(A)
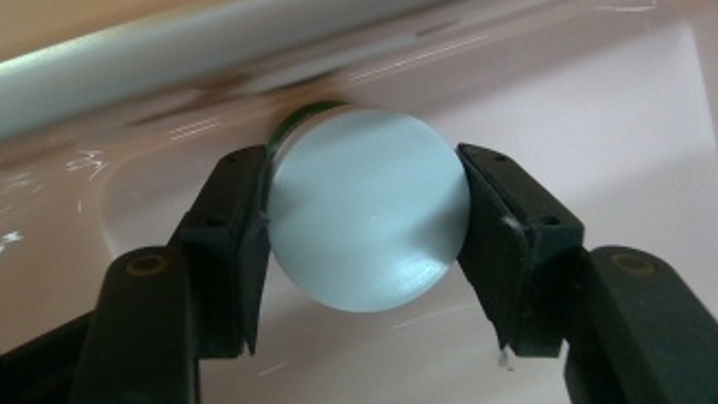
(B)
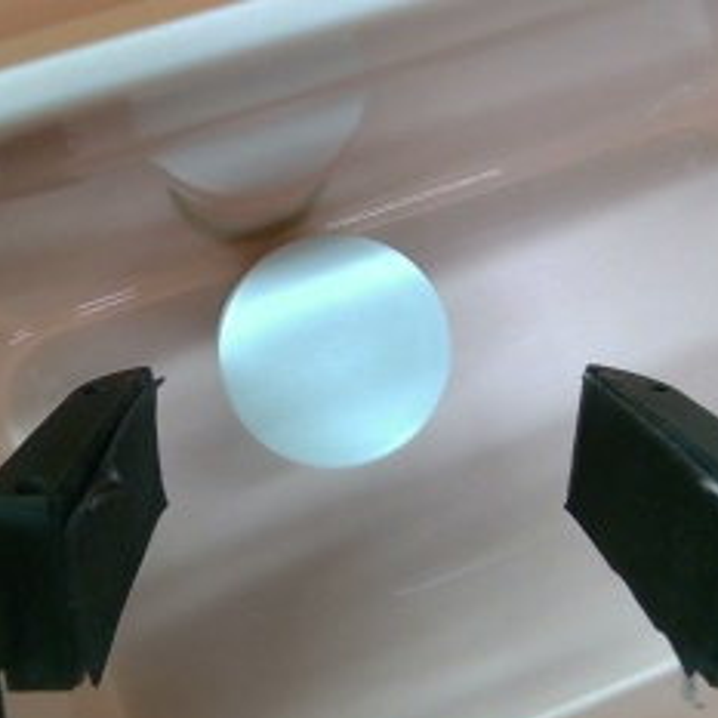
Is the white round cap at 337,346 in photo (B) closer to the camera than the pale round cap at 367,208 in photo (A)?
No
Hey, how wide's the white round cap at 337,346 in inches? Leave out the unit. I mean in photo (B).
1.5
